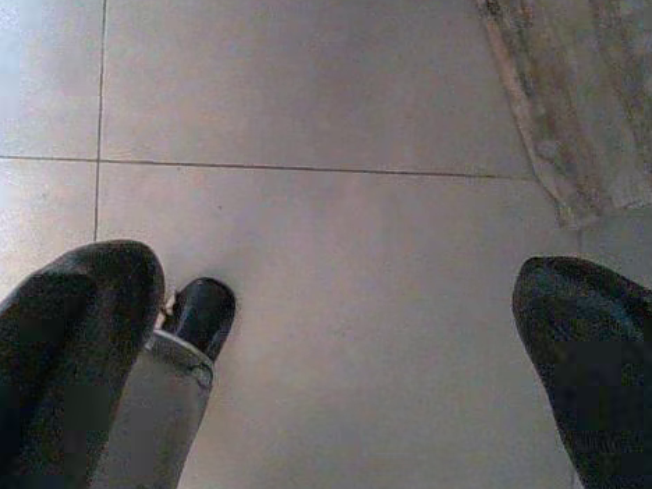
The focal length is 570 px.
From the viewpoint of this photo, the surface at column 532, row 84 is 680 millimetres away.
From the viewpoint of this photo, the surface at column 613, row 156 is 701 millimetres away.
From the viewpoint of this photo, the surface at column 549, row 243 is 699 millimetres away.
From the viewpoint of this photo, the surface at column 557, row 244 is 701 millimetres away.
